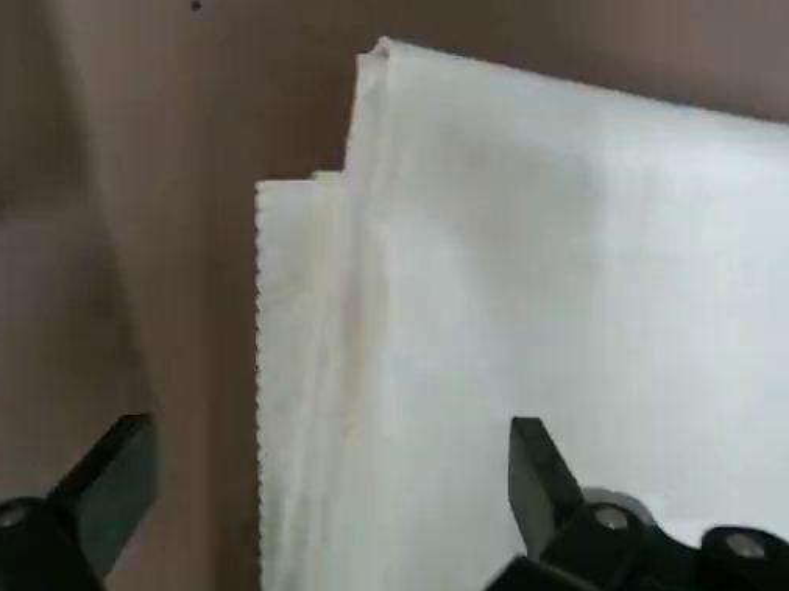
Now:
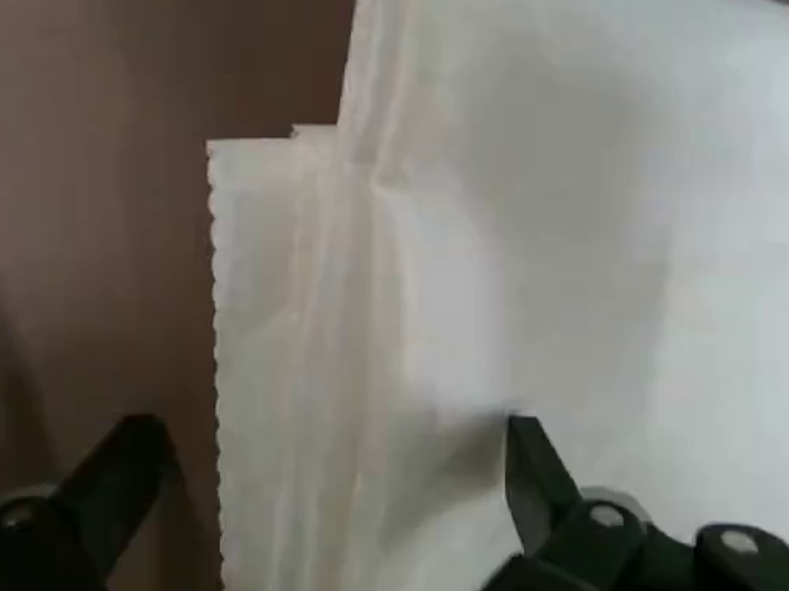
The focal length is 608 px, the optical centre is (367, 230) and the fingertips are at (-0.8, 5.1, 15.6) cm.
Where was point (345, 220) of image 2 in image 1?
[346, 244]
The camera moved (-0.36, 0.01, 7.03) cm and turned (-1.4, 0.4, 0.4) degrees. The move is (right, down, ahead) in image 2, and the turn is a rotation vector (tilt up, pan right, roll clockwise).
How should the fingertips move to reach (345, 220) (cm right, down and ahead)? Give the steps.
In image 1: (346, 244)
Lens distortion: small
Corrected for the turn = (346, 244) rotated by (1.4, -0.4, -0.4) degrees = (342, 229)
Parallax in y = 229 - 220 = 9 px, too small to triangulate
Depth by eye ≈ 13.9 cm
Right of the camera = (x - centre x) * depth / focal length = (345 - 367) * 13.9 / 608 = -0.5 cm
Down from the camera = (y - centre y) * depth / focal length = (220 - 230) * 13.9 / 608 = -0.2 cm
Offset = (right, down, depth) - fingertips = (-0.5, -0.2, 13.9) - (-0.8, 5.1, 15.6) = (0.3, -5.3, -1.7) cm
Between the fingers? no
